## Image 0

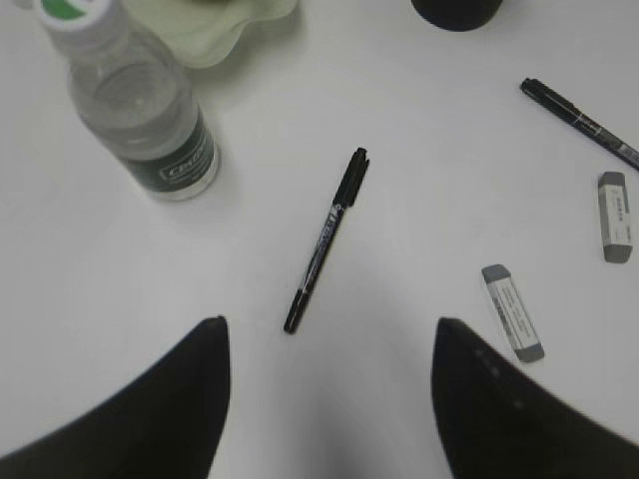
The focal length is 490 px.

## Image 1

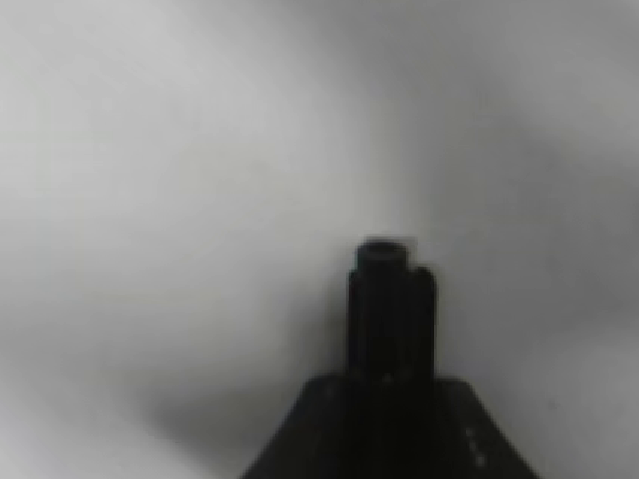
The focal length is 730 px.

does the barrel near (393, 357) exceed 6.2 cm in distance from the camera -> yes
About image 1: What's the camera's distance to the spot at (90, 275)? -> Somewhere near 11.4 cm.
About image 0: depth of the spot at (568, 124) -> Estimated at 38.4 cm.
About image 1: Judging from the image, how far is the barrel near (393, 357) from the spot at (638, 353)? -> Straight line: 4.1 cm.
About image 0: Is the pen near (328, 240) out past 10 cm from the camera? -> yes
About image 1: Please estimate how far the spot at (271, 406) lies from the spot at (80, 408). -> Approximately 3.1 cm.
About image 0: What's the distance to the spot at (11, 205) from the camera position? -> Approximately 34.5 cm.
